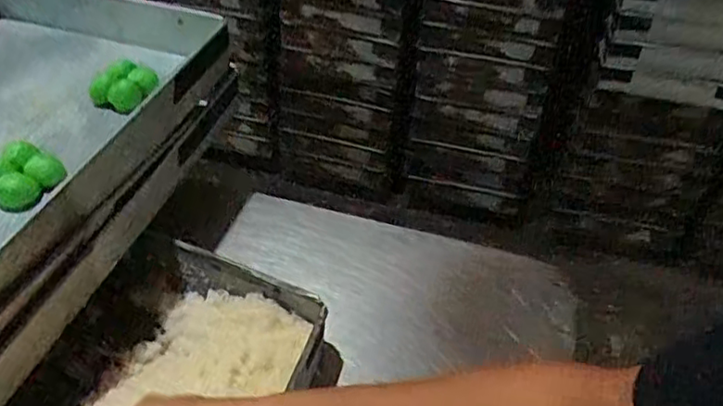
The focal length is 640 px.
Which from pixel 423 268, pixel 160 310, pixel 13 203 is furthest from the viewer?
pixel 423 268

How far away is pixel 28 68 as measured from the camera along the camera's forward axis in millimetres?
744

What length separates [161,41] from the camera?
81.3 cm

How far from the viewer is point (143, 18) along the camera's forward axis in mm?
799

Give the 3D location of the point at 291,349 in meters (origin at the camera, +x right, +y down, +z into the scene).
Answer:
(-0.067, 0.140, 0.606)

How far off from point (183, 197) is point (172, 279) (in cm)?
11.7

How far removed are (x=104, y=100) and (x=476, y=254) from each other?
0.46 meters

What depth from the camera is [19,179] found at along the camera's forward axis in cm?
59.5

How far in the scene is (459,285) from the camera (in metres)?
0.72

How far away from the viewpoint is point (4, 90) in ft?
2.34

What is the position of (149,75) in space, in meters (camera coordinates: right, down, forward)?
(-0.244, -0.147, 0.733)

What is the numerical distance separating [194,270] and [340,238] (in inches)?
7.13

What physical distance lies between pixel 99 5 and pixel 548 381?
2.336ft

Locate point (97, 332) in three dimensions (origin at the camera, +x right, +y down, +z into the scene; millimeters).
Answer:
(-257, 126, 622)

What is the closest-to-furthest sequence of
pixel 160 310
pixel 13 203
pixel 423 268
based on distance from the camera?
pixel 13 203 < pixel 160 310 < pixel 423 268

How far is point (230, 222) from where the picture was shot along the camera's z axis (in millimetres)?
773

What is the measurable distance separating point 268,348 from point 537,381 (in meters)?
0.29

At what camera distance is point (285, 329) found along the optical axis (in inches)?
24.66

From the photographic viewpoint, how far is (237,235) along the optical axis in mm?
767

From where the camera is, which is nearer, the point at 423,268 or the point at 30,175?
the point at 30,175

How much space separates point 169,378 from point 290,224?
25.2 centimetres

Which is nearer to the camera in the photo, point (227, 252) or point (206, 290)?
point (206, 290)

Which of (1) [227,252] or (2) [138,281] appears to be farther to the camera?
(1) [227,252]
